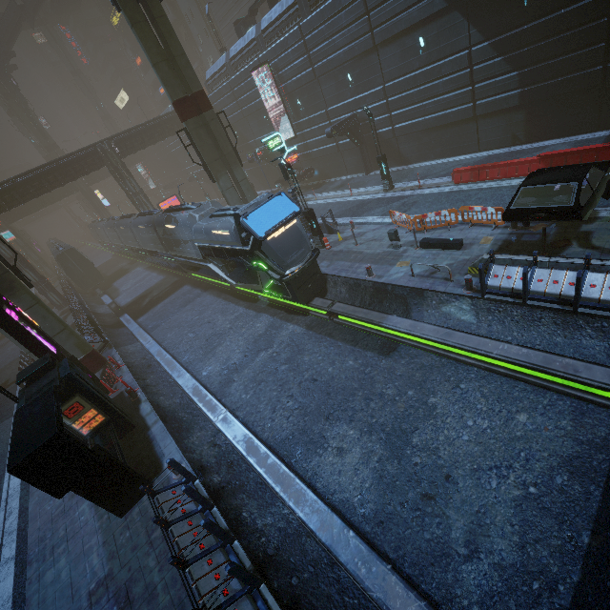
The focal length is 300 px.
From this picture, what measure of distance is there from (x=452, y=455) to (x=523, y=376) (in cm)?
310

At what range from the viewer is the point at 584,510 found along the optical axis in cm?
621

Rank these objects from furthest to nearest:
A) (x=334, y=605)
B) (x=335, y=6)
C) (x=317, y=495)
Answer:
(x=335, y=6)
(x=317, y=495)
(x=334, y=605)

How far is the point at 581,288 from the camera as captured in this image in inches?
334

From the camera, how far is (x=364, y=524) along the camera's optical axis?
7.52 m

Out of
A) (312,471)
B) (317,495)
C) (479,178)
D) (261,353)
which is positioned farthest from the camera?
(479,178)

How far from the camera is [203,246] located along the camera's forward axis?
17.4m

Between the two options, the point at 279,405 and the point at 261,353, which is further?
the point at 261,353

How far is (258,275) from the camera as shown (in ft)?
51.7

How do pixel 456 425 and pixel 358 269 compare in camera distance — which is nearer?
pixel 456 425

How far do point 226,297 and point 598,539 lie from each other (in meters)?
19.6

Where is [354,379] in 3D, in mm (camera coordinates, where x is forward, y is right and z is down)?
(11188, 1800, 2744)

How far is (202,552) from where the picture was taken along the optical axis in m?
6.84

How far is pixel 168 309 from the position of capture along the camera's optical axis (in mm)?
23891

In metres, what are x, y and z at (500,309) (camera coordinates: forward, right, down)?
(10.03, 6.44, 0.14)

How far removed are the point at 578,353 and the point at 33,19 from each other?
3314 inches

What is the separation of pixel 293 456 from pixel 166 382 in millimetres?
8967

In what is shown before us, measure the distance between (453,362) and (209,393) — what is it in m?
9.42

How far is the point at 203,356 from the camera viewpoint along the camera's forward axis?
53.9 feet

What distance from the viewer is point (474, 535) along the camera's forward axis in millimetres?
6582

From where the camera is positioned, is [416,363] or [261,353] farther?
[261,353]

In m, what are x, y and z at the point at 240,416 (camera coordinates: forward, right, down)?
(11.99, -2.53, 4.37)

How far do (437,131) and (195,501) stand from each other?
84.4 feet
